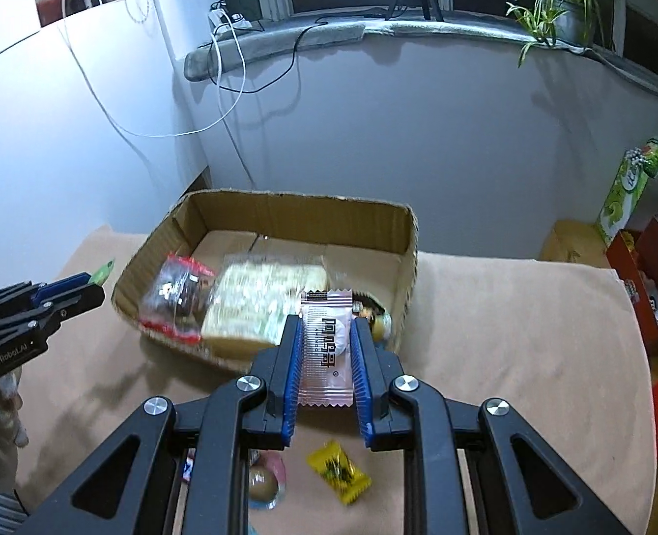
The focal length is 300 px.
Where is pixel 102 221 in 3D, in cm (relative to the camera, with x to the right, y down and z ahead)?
(-43.6, -8.1, 45.9)

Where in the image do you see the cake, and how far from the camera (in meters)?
(257, 302), 0.243 meters

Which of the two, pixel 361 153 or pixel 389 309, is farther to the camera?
pixel 361 153

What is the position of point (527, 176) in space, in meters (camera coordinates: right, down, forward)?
(0.463, -0.204, 0.572)

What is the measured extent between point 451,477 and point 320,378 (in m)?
0.07

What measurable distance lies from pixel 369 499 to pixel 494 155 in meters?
0.66

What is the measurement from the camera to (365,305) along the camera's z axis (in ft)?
0.74

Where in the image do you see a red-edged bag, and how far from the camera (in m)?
[176, 297], 0.234 m

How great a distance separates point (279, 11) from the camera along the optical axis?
939 mm

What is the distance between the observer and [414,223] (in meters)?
0.24

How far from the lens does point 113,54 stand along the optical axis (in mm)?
370

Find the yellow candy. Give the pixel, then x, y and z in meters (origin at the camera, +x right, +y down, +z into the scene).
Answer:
(339, 470), at (0.008, 0.143, 0.178)

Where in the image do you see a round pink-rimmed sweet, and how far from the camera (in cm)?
(267,479), 17.5 cm

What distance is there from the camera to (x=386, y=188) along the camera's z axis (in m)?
0.70

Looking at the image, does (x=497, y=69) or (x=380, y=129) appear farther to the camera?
(x=380, y=129)

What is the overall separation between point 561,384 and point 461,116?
0.53m

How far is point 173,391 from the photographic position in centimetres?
23.6

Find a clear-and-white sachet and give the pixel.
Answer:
(325, 346)

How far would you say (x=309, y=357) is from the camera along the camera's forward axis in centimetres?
11.8

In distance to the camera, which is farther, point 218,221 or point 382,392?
point 218,221

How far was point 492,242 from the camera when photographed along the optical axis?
29.19 inches

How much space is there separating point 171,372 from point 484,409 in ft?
0.89
